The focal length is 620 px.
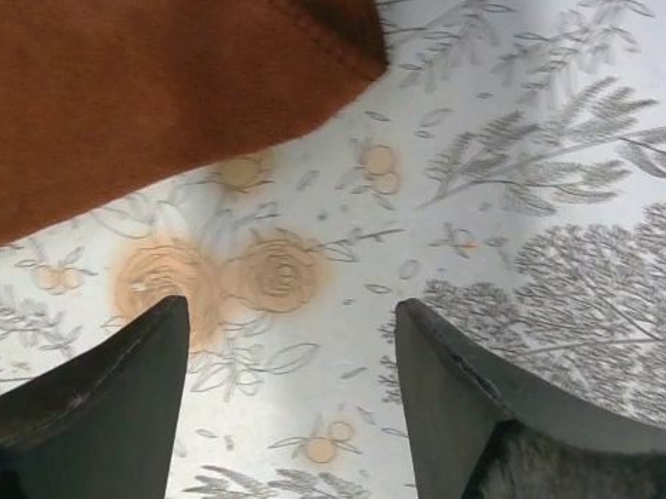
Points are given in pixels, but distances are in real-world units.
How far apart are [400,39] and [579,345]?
4.56 inches

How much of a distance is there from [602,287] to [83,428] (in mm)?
175

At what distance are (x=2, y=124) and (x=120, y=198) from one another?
47 millimetres

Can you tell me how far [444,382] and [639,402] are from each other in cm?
14.1

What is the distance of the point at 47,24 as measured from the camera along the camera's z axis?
19.5 cm

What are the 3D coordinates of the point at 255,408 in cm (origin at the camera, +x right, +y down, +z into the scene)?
(-2.9, 5.8, 22.7)

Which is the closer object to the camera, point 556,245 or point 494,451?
point 494,451

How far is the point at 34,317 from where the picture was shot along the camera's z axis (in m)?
0.227

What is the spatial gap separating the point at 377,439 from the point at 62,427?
16.7cm

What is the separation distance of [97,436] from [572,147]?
166mm

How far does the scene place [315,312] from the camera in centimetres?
21.6

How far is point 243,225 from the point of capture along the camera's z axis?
212mm

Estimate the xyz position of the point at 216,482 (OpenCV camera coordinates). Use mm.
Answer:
(-45, 89, 235)

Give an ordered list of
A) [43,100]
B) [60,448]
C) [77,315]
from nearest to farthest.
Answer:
1. [60,448]
2. [43,100]
3. [77,315]

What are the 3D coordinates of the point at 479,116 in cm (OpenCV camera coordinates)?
(4.6, -4.2, 19.6)

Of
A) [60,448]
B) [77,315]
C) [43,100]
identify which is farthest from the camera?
[77,315]

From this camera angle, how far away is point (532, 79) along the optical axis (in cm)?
19.2

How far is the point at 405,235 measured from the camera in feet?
0.680

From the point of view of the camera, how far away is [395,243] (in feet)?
0.682

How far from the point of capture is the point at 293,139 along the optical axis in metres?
0.203

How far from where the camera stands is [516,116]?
195mm

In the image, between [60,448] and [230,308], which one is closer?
[60,448]

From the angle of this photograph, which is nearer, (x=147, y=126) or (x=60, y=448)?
(x=60, y=448)
